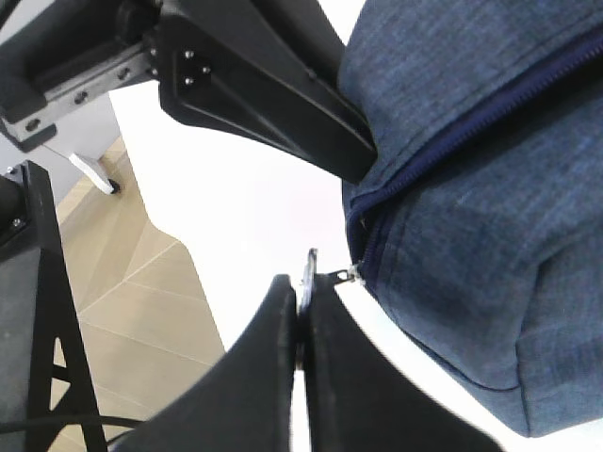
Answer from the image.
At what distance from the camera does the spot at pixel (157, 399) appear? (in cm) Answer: about 136.2 cm
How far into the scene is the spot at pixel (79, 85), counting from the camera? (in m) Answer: about 0.149 m
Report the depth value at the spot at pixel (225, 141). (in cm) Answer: about 42.4 cm
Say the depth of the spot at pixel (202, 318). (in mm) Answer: about 1391 mm
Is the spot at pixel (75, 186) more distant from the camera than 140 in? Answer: no
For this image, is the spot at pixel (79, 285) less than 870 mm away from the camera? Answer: no
